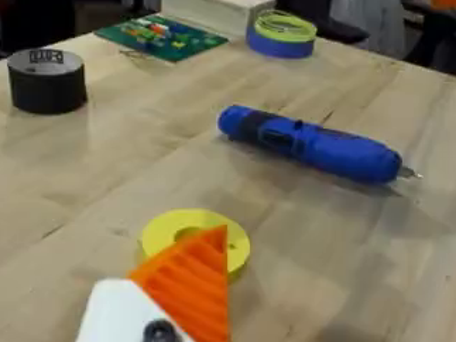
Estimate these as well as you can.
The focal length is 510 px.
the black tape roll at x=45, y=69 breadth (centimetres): 8.0
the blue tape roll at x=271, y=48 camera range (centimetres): 86.4
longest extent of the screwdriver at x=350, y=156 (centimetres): 24.0
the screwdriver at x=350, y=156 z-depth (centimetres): 54.2
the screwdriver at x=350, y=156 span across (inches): 1.6
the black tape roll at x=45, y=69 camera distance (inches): 23.2
